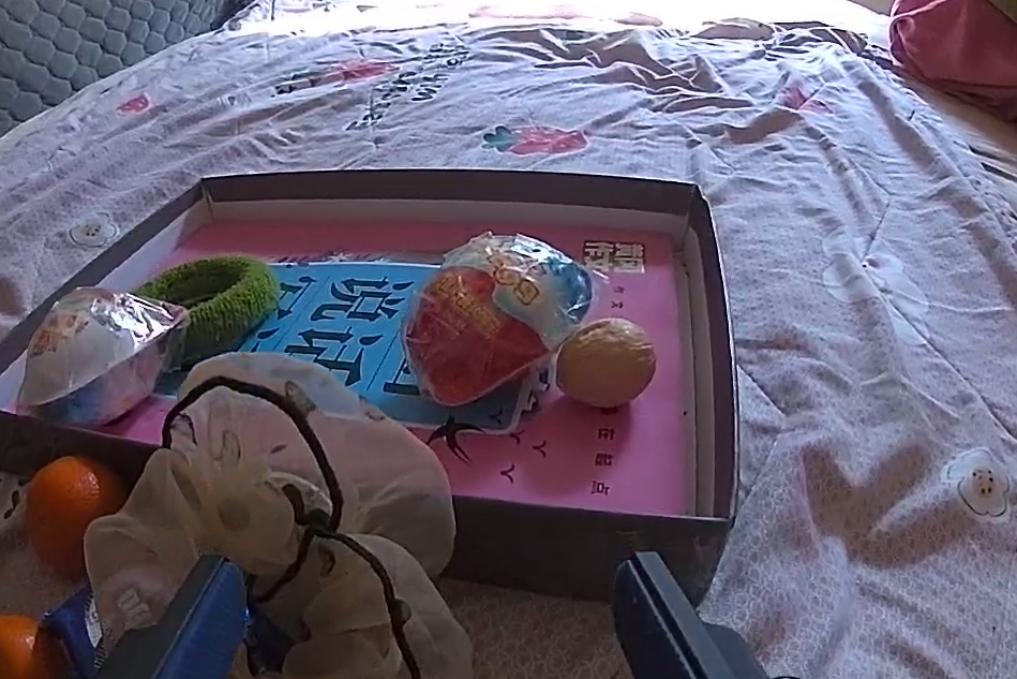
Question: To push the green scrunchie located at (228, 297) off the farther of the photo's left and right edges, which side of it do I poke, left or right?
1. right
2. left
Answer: 2. left

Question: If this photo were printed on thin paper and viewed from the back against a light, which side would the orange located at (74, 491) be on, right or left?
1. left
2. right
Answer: 2. right

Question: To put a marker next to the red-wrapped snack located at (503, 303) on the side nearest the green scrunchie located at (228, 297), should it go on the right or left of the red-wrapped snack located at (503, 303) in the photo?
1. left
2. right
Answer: 1. left

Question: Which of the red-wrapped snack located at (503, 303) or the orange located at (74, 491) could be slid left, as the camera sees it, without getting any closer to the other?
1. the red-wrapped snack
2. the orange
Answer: 2. the orange

